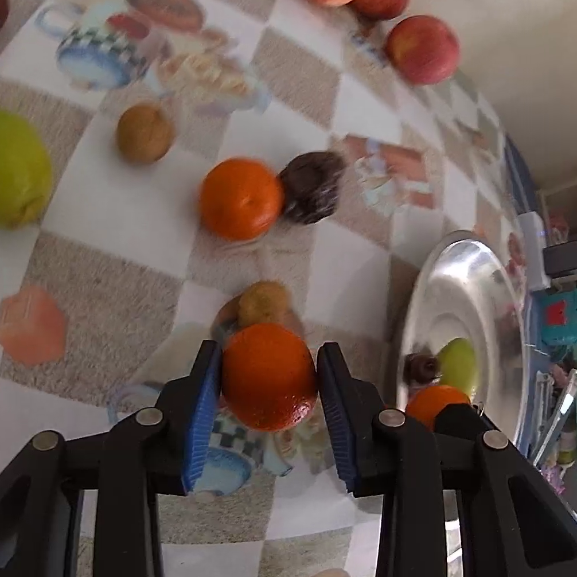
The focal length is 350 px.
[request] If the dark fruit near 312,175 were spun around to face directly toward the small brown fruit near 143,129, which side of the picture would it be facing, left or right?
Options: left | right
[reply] left
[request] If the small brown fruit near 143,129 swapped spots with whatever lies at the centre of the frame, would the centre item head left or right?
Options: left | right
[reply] left
